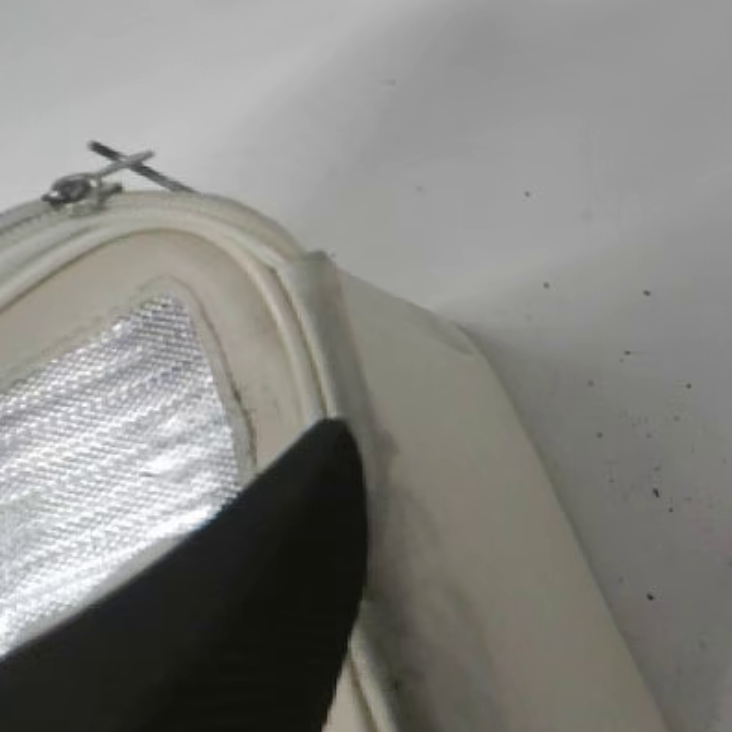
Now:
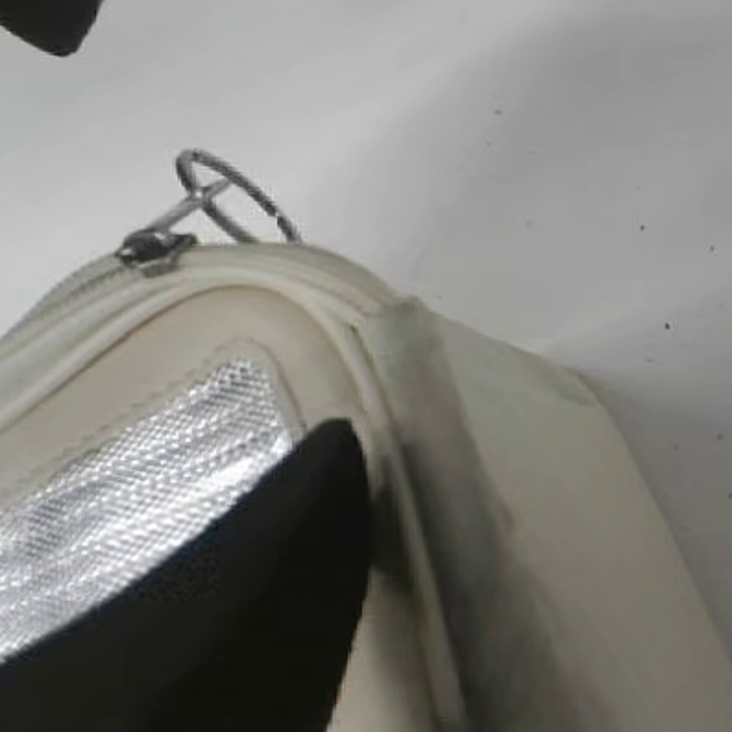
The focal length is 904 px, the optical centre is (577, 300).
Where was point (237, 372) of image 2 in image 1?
[160, 308]
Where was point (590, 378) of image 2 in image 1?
[474, 331]
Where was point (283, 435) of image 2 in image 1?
[204, 364]
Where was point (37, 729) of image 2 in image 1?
on the gripper
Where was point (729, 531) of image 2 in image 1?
[597, 468]
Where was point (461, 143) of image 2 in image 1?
[352, 109]
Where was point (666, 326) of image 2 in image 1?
[545, 285]
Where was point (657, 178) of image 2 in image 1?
[538, 149]
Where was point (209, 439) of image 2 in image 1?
[133, 369]
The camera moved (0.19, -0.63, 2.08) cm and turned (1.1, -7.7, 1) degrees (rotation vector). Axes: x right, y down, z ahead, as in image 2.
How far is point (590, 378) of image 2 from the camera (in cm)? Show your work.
Same point in image 1: (474, 331)
Lens distortion: small
Without the rotation = (474, 331) rotated by (-1.1, 7.7, -1) degrees = (597, 349)
Parallax in y = 349 - 378 = -29 px
Pixels from centre = 349 - 300 = 49 px
Depth = (focal length * move down - pixels from centre * move ahead) / parallax = (904 * (-0.63) - 49 * 2.08) / (-29) = (-569.52 - 101.92) / (-29) = -671.44 / (-29) = 23.2 cm
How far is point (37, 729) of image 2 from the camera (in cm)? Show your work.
Same point in image 1: it moves with the camera, so can't triangulate
Estimated depth ≈ 6.0 cm
